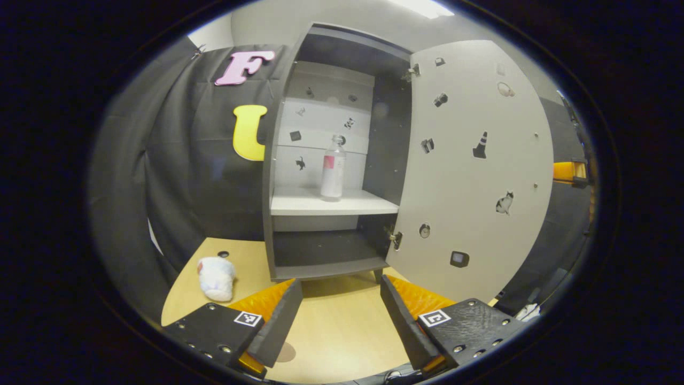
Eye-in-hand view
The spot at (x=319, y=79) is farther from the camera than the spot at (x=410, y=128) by 0.026 m.
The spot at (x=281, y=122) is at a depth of 0.161 m.
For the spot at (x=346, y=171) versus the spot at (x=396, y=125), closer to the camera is the spot at (x=396, y=125).
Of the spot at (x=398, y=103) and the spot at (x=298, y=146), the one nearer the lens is the spot at (x=398, y=103).
